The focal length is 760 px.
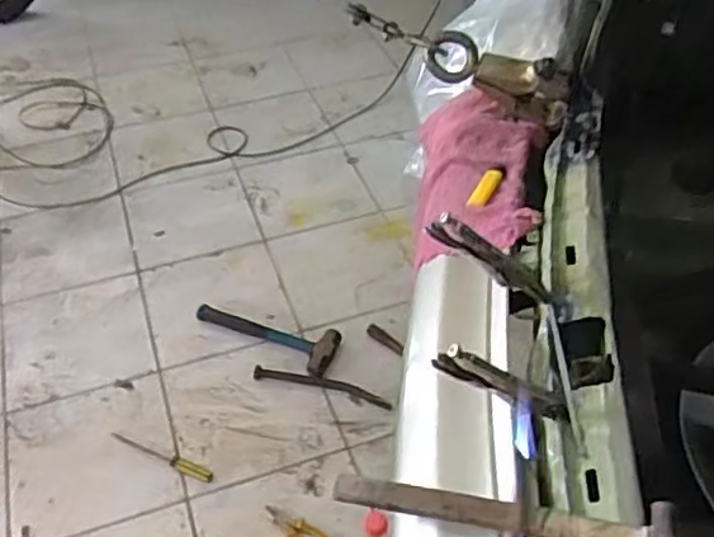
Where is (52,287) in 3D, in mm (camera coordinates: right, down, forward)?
(-709, 44, 1758)

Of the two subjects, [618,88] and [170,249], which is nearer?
[618,88]

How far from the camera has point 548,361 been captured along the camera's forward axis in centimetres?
75.7

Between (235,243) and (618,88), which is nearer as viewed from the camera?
(618,88)

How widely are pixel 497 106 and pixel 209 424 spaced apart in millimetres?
855

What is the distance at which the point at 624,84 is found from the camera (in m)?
1.230

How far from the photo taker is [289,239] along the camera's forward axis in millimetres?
1868

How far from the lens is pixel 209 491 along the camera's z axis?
54.79 inches

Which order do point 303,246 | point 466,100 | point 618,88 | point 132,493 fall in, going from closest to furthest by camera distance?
point 466,100 → point 618,88 → point 132,493 → point 303,246

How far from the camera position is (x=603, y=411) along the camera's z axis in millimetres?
672

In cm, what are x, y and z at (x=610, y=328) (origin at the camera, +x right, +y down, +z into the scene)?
(25.1, 5.9, 74.9)

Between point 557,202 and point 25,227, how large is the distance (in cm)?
146.6

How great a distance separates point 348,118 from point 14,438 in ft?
4.476

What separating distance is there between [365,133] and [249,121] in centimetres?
36.2

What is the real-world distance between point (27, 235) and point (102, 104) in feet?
1.973

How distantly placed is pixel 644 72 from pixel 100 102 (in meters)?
1.665

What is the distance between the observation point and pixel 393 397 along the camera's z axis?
5.070 feet

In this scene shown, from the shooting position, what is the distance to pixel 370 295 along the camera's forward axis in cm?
173.6

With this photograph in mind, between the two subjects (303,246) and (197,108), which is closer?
(303,246)

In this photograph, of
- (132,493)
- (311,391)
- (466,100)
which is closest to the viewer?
(466,100)

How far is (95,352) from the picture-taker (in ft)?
5.371

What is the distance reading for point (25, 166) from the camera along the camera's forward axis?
2.053 meters

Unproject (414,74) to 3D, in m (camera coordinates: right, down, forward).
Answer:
(0.089, -0.302, 1.173)
